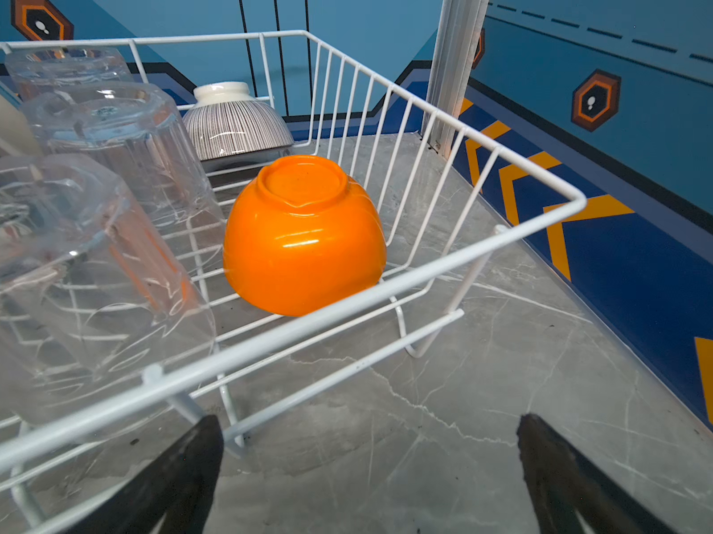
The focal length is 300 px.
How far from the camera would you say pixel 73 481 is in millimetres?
152

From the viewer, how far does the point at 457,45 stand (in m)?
0.39

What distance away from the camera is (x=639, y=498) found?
153 millimetres

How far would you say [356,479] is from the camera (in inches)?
6.13

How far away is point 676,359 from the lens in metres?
0.24

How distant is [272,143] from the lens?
278mm

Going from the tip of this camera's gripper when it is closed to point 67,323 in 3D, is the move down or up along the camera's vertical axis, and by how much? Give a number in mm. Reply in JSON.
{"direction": "up", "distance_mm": 30}

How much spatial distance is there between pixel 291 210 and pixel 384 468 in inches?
5.50

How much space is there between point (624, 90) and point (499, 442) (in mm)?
279

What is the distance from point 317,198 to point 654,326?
11.72 inches

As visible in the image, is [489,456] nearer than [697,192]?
Yes

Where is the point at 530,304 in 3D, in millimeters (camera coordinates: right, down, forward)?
(139, 28, 234)

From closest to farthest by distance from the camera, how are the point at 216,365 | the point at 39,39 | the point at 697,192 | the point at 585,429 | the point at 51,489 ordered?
the point at 216,365 → the point at 51,489 → the point at 585,429 → the point at 697,192 → the point at 39,39

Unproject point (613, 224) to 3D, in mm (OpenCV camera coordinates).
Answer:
(235, -36, 263)

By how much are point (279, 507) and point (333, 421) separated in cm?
4.3

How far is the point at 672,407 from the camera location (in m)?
0.18

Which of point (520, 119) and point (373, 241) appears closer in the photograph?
point (373, 241)

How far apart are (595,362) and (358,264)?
0.18m

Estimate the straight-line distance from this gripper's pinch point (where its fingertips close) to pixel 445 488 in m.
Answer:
0.09

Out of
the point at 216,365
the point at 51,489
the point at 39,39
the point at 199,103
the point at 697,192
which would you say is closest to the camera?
the point at 216,365

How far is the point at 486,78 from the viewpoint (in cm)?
37.8

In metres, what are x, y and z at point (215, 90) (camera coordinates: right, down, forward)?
(-0.124, -0.147, 0.268)

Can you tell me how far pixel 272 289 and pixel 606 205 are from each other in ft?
0.99

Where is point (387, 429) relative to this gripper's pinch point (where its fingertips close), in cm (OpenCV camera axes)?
(1.4, 3.8, 7.5)

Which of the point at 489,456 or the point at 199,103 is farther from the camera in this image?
the point at 199,103

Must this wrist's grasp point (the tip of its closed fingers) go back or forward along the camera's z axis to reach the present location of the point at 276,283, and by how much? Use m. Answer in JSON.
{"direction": "forward", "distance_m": 0.085}

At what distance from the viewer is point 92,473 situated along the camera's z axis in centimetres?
15.4
